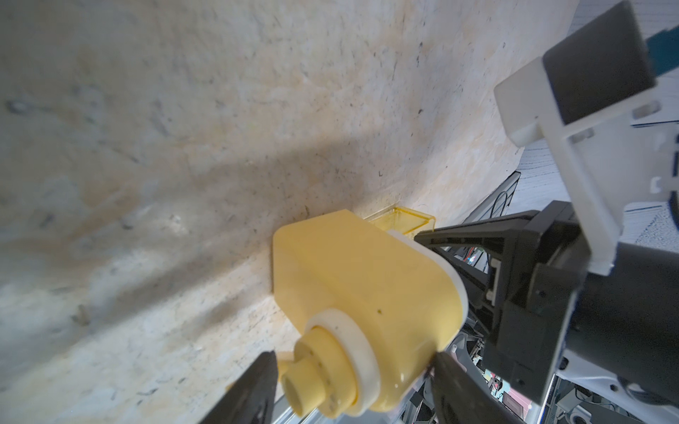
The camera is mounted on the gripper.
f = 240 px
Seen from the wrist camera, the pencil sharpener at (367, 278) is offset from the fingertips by 0.009 m to the right.
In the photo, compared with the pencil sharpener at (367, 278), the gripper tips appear lower.
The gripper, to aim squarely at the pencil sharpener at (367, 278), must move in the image up.
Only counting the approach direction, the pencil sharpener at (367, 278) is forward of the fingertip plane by 0.008 m.
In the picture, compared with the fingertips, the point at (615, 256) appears higher.
